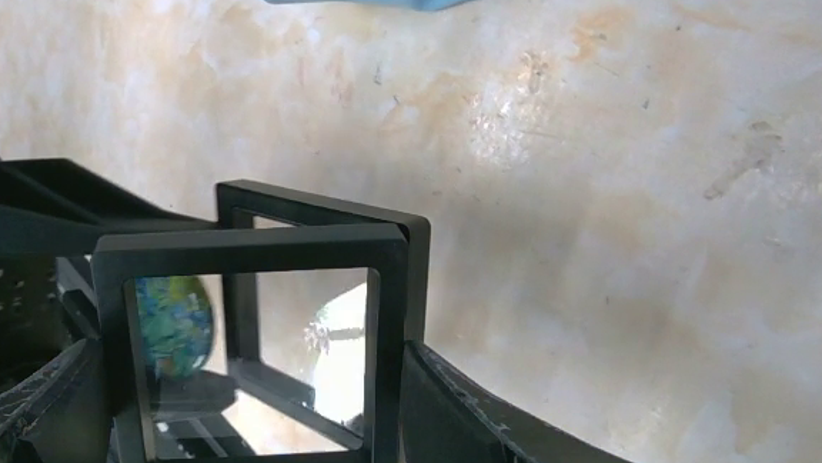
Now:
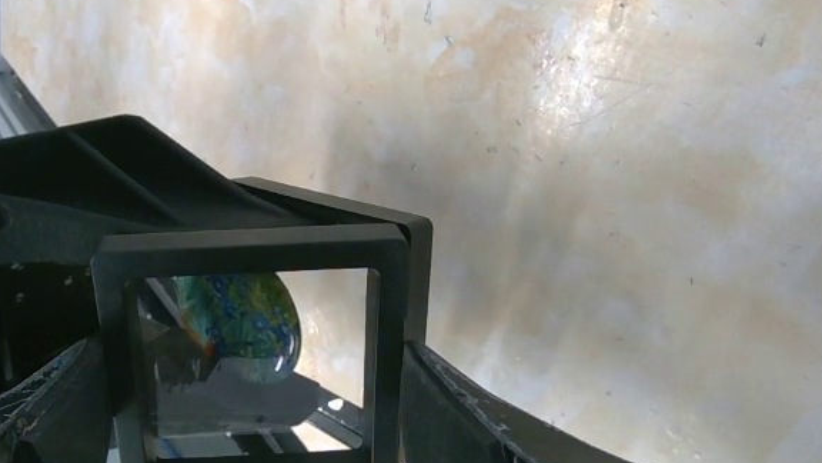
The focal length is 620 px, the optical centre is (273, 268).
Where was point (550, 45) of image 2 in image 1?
[482, 105]
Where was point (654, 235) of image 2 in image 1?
[575, 262]
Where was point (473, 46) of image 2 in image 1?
[417, 105]
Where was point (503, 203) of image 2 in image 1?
[448, 239]
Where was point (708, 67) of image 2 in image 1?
[608, 124]
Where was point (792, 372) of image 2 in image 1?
[690, 371]
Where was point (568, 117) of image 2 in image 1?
[500, 165]
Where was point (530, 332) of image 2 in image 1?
[477, 352]
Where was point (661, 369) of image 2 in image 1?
[588, 377]
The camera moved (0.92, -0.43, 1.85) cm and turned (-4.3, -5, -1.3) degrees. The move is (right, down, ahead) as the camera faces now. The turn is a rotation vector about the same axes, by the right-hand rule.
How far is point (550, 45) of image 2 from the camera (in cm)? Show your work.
Match in image 1: (482, 105)
Lens distortion: small
Without the rotation = (482, 105) rotated by (4.3, 5, 1.3) degrees = (554, 53)
Shift in y = 53 - 45 = 8 px, too small to triangulate
Depth ≈ 15.5 cm
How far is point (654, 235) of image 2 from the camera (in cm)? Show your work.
Match in image 1: (575, 262)
Lens distortion: small
Without the rotation = (575, 262) rotated by (4.3, 5, 1.3) degrees = (647, 222)
Shift in y = 222 - 235 = -13 px
Pixels from centre = 222 - 268 = -46 px
Depth = (focal length × move down - pixels from centre × move ahead) / shift = (620 × (-0.43) - (-46) × 1.85) / (-13) = (-266.6 - (-85.1)) / (-13) = -181.5 / (-13) = 14.0 cm
